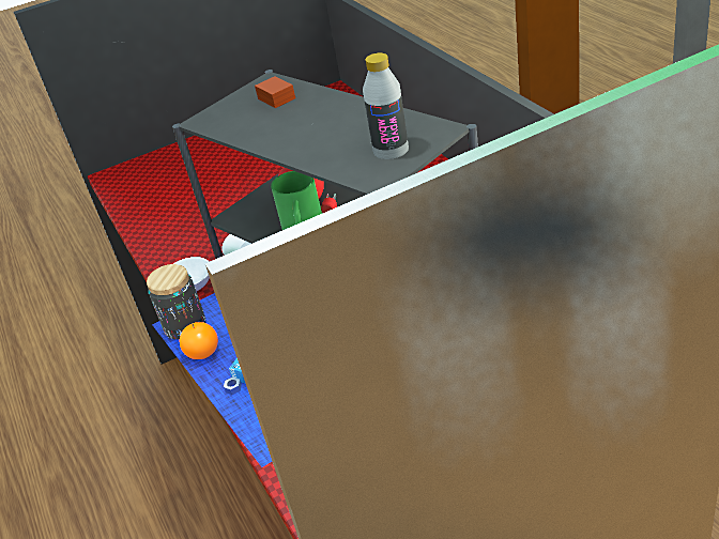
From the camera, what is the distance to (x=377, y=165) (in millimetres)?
1228

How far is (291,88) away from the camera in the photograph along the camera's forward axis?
4.651ft

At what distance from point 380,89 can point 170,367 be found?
156.3cm

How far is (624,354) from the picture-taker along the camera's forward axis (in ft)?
3.924

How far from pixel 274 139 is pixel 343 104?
0.136 meters

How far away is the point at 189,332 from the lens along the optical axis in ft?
5.001

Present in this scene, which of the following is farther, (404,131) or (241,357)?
(404,131)

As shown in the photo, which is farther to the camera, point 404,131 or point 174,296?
point 174,296

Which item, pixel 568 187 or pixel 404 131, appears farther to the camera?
pixel 404 131

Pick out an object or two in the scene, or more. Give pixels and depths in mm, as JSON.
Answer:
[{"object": "mug", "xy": [295, 202], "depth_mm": 1392}, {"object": "jar", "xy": [174, 298], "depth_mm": 1542}, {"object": "bottle", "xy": [384, 109], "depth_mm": 1187}, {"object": "block", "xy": [275, 92], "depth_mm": 1403}]

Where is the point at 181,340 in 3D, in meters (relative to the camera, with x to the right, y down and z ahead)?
(-0.311, 0.124, 1.529)

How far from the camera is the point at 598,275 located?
3.549 ft

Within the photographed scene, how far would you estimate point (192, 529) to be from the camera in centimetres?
206.5

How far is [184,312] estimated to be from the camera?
156.6 centimetres

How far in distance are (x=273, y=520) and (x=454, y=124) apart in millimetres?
1160

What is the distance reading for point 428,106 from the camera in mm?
1934

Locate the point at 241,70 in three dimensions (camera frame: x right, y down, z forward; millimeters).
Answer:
(-298, -503, 2206)

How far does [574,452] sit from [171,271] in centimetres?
76.5
